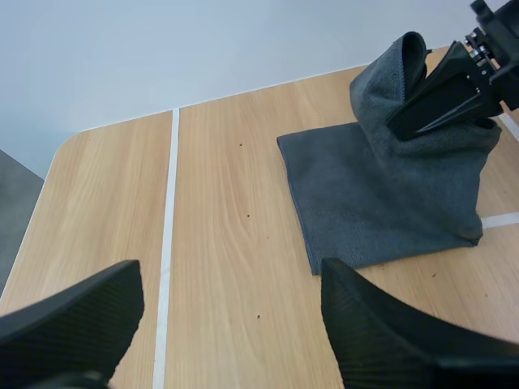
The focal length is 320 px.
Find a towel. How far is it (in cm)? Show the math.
Location: (381, 195)
Edges: (288, 181), (497, 125)
Apparent size = sqrt((497 - 288)^2 + (181 - 125)^2) = 216 px
Physical size: about 21.6 cm
Distance = focal length * physical size / apparent size = 320 * 21.6 / 216 = 32.0 cm
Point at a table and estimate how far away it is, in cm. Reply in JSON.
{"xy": [69, 149], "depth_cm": 52.8}
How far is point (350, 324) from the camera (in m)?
0.09
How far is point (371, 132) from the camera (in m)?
0.28
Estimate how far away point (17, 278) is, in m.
0.40
